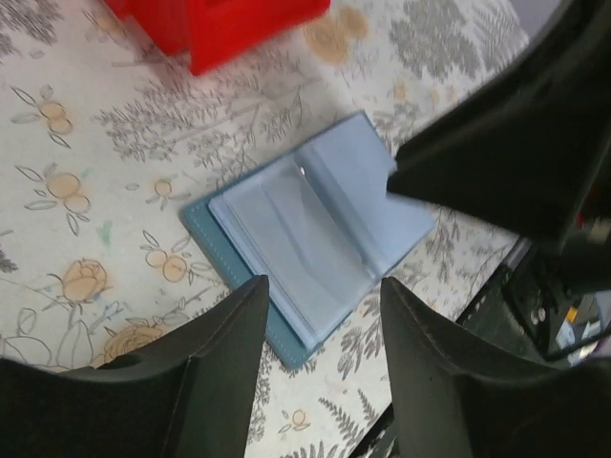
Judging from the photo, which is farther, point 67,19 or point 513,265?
point 513,265

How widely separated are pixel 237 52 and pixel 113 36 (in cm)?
6.4

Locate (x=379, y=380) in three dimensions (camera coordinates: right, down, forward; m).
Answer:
(0.047, 0.095, 0.253)

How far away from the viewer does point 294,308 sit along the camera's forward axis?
22.2 cm

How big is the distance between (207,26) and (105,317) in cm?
14.2

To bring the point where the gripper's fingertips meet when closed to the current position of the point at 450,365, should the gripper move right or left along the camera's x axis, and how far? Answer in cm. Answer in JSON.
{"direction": "right", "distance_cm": 1.8}

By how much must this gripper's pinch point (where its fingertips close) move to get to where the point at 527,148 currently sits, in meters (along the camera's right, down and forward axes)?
(0.082, -0.053, 0.010)

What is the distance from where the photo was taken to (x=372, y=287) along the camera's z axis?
0.838ft

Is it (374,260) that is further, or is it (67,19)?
(374,260)

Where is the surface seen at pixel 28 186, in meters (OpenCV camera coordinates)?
(-0.118, -0.018, 0.182)

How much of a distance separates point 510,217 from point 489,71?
1.111ft

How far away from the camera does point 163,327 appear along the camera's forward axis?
7.71 inches

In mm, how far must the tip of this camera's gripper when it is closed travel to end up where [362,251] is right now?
110

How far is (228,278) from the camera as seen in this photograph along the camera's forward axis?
0.704 ft

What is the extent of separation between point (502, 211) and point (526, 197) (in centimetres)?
1.2

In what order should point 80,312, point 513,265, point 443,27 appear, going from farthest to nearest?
1. point 443,27
2. point 513,265
3. point 80,312

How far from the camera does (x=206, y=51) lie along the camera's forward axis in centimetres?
20.7

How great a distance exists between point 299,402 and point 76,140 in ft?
0.562

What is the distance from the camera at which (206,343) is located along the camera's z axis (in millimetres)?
87

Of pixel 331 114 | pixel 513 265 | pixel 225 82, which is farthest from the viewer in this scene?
pixel 513 265

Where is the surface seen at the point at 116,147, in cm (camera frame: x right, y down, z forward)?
(-9.2, -4.0, 20.7)

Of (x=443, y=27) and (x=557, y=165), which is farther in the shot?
(x=443, y=27)

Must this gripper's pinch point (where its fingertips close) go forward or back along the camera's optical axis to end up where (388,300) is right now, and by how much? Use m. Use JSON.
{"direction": "back", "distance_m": 0.021}

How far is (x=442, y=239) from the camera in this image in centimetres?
32.2

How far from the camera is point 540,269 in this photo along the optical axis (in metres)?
0.373

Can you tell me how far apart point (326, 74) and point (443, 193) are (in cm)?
15.7

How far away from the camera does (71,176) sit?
0.631 ft
